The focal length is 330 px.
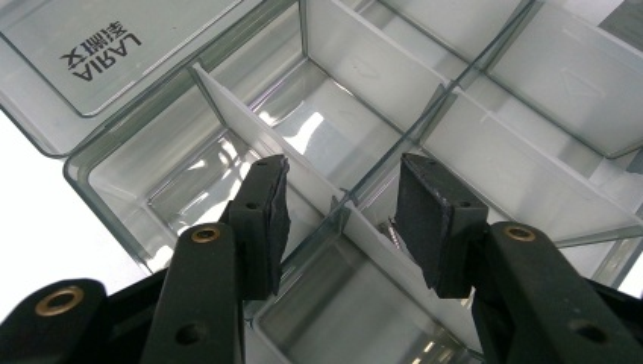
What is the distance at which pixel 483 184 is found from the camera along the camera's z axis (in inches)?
4.89

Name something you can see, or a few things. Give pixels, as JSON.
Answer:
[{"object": "small screw", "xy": [395, 231]}]

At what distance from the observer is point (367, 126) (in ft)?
0.458

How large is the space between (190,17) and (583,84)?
0.145 m

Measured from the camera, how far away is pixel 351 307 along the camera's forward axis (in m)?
0.118

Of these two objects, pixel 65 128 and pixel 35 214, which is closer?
pixel 65 128

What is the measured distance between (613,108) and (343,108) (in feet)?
0.325

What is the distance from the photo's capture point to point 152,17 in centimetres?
11.8

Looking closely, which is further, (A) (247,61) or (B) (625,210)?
(A) (247,61)

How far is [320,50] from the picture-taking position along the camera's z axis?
0.450 feet

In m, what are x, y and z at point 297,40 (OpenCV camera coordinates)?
(-0.011, -0.065, 0.149)

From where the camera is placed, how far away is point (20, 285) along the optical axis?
0.122 metres

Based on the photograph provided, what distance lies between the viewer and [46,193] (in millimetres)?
133

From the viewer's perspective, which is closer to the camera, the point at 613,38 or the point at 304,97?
the point at 613,38

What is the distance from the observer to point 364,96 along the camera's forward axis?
0.455ft

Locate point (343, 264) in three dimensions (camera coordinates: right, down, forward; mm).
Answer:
(8, 31, 123)

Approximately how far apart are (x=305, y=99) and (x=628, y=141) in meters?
0.126

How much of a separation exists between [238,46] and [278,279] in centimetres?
8.0
